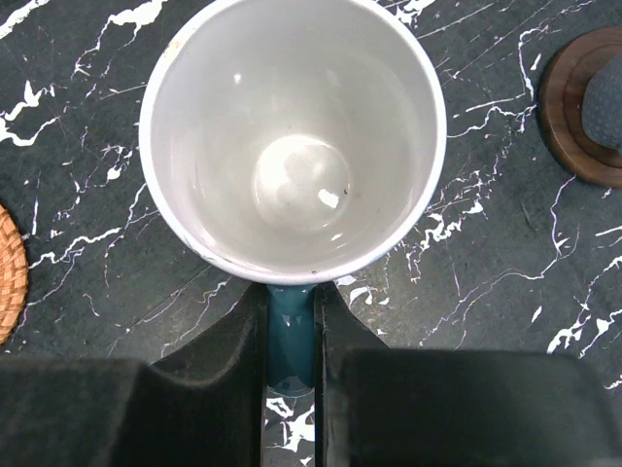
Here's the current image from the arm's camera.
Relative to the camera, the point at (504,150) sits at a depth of 9.1 inches.
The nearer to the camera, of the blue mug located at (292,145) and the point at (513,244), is the blue mug located at (292,145).
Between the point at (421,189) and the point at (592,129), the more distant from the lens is the point at (592,129).
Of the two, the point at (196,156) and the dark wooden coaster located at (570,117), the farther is the dark wooden coaster located at (570,117).
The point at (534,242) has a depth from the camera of 9.0 inches.
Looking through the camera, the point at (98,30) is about 8.6 inches away.
